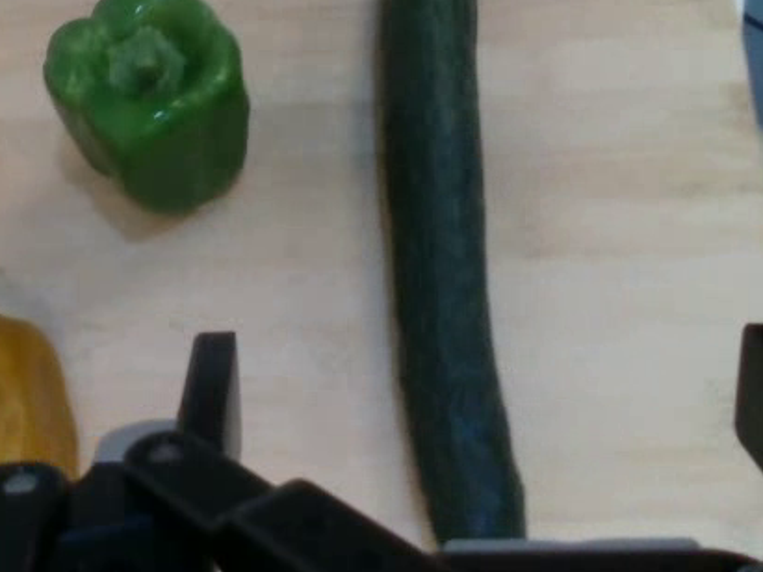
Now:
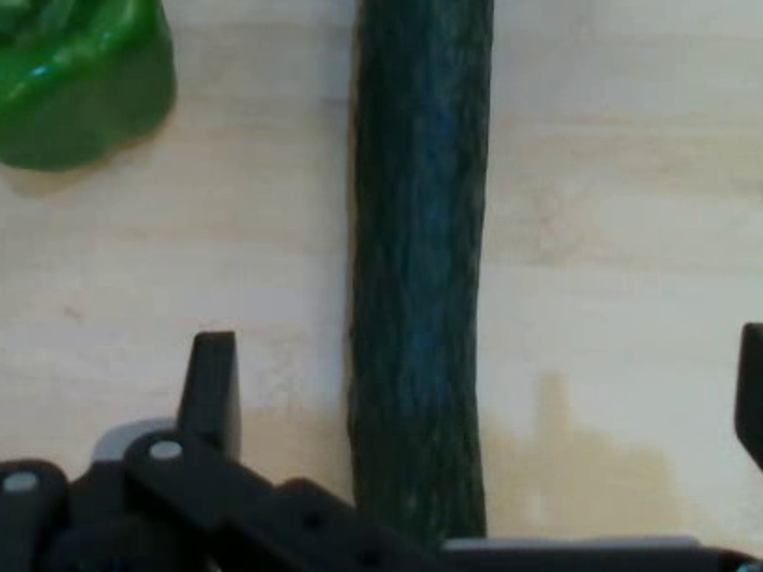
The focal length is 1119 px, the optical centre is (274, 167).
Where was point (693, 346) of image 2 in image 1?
[653, 308]
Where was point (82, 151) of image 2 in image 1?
[182, 192]
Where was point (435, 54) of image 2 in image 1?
[439, 101]
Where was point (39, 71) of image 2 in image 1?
[160, 114]
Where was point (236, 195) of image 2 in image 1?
[295, 228]
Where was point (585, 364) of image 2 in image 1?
[574, 328]
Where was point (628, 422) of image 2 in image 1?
[612, 368]
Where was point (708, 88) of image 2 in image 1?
[639, 124]
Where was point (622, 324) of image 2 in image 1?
[599, 296]
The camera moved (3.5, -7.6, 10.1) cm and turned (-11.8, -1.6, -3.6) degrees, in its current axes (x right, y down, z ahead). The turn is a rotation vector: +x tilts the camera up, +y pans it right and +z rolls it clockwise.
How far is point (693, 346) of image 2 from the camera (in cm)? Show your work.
Same point in image 1: (653, 308)
Lens distortion: small
With the camera's turn undone = (653, 308) rotated by (11.8, 1.6, 3.6) degrees = (683, 102)
Parallax in y = 102 - 346 = -244 px
Pixels from centre = 102 - 167 = -65 px
Depth = (focal length * move down - pixels from centre * move ahead) / parallax = (1119 * (-7.6) - (-65) * 10.1) / (-244) = (-8504.4 - (-656.5)) / (-244) = -7847.9 / (-244) = 32.2 cm
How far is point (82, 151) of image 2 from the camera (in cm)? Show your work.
Same point in image 1: (182, 192)
Lens distortion: small
With the camera's turn undone = (182, 192) rotated by (11.8, 1.6, 3.6) degrees = (218, -45)
Parallax in y = -45 - 151 = -196 px
Pixels from centre = -45 - 167 = -212 px
Depth = (focal length * move down - pixels from centre * move ahead) / parallax = (1119 * (-7.6) - (-212) * 10.1) / (-196) = (-8504.4 - (-2141.2)) / (-196) = -6363.2 / (-196) = 32.5 cm
